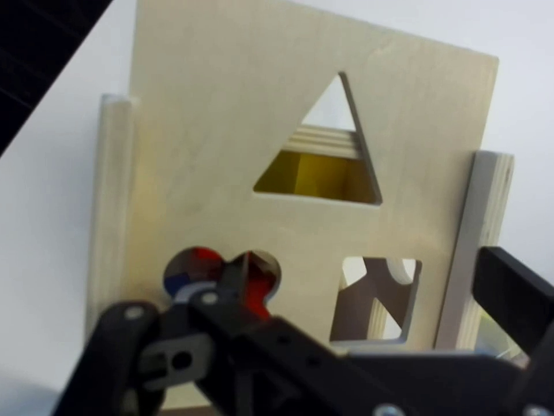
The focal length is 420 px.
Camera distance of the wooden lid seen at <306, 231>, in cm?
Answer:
14.5 centimeters
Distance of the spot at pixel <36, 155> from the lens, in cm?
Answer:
22.5 centimeters
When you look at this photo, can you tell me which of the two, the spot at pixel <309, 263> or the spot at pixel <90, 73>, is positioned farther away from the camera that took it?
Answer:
the spot at pixel <90, 73>
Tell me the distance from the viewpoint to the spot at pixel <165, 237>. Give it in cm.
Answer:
13.3 centimeters
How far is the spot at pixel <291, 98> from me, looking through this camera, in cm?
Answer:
13.5 centimeters
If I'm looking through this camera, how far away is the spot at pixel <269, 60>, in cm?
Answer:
13.0 centimeters
